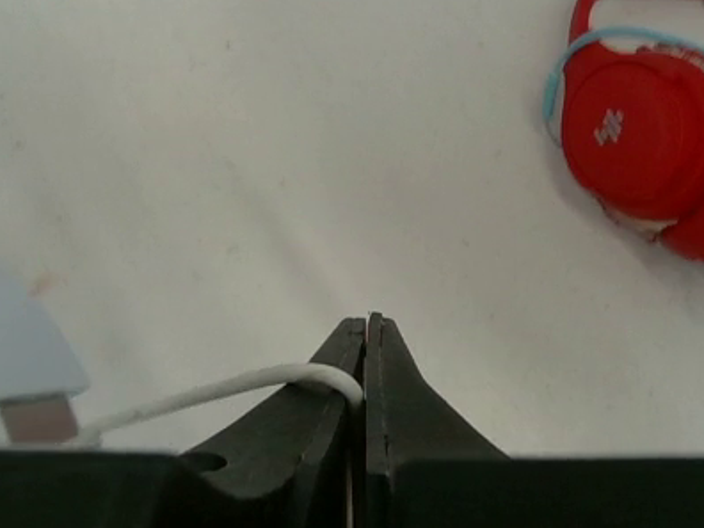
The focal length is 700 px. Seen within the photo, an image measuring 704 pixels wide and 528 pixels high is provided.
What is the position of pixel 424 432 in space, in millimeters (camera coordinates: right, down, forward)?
(9, 20, 84)

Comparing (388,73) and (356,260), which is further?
(388,73)

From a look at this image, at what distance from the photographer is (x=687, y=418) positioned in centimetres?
32.5

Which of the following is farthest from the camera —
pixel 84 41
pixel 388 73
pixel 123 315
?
pixel 84 41

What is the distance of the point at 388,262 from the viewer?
36.3cm

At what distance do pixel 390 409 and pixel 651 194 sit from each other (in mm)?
256

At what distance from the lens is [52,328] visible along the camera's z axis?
0.506 ft

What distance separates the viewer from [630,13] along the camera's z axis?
386mm

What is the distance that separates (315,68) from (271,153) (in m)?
0.058

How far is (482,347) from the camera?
1.132 ft

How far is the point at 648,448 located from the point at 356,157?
210mm

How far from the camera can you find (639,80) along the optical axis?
0.305 m

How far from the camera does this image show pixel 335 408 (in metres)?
0.093

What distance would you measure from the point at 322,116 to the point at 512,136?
106 mm

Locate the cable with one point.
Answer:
(219, 392)

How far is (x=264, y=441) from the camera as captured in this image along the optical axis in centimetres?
8.1

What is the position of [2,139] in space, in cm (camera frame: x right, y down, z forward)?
(-19.9, -7.1, 40.8)

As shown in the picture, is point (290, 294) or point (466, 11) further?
point (466, 11)
